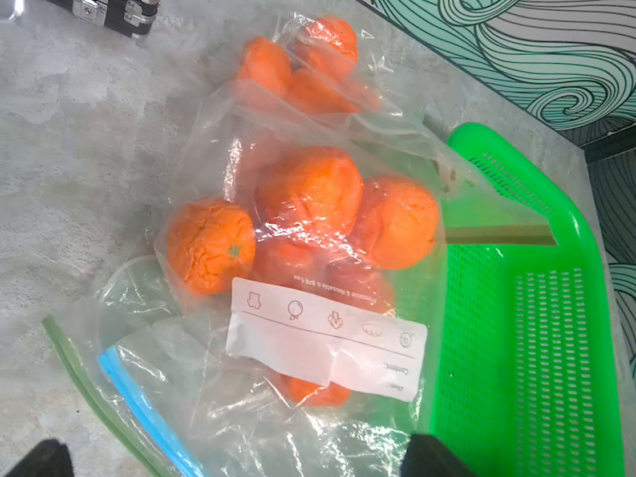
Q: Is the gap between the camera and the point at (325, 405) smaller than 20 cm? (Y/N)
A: N.
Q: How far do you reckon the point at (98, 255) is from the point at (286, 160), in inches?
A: 6.3 in.
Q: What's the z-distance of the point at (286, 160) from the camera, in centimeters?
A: 28.7 cm.
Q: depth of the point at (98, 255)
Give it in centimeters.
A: 26.9 cm.
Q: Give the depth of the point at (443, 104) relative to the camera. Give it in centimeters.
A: 64.2 cm.
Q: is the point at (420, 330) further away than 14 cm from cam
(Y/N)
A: Y.
